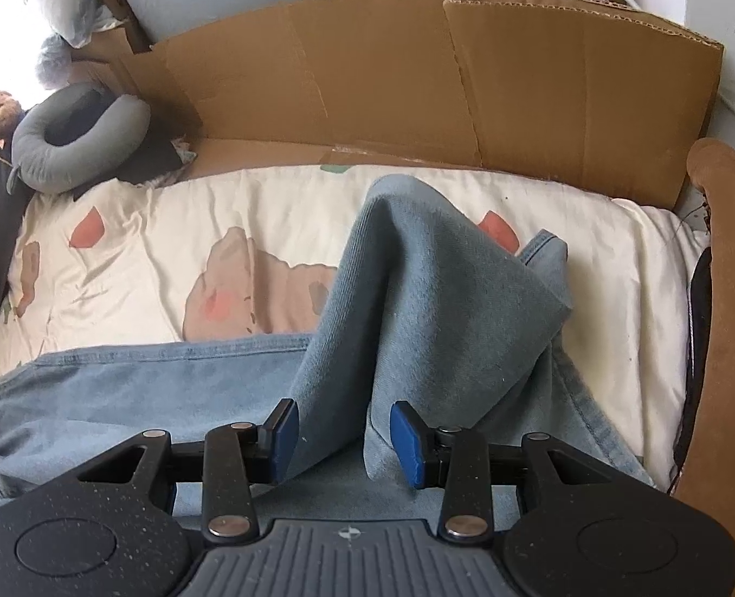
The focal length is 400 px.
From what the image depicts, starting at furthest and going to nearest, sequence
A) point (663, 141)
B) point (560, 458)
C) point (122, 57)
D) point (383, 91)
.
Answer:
point (122, 57) → point (383, 91) → point (663, 141) → point (560, 458)

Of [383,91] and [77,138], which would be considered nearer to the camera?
[383,91]

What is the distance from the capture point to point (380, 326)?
224 mm

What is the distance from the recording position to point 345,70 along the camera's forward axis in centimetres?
42.1

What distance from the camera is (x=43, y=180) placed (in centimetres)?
50.1

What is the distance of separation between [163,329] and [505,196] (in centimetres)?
39.0

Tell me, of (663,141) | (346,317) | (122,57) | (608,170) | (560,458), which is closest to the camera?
(560,458)

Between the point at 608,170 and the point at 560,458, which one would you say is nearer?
the point at 560,458

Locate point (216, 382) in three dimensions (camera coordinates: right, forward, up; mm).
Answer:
(-135, 338, -75)

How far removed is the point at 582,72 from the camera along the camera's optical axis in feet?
0.85

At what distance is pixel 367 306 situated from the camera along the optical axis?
21.7 cm

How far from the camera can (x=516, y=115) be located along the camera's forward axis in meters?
0.35

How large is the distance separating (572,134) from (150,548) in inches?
16.25

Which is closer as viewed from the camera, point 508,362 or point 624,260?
point 508,362

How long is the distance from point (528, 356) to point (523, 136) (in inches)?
9.79

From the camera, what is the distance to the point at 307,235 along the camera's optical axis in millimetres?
430

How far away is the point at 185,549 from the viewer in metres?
0.05

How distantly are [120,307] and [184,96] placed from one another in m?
0.40

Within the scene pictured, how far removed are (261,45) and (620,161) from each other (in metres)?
0.44

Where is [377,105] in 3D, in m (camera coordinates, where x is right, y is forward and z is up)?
(0.013, 0.442, 0.230)

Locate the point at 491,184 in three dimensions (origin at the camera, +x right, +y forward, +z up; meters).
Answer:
(0.130, 0.398, 0.120)

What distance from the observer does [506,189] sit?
0.39 metres

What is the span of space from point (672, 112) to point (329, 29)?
35.5cm
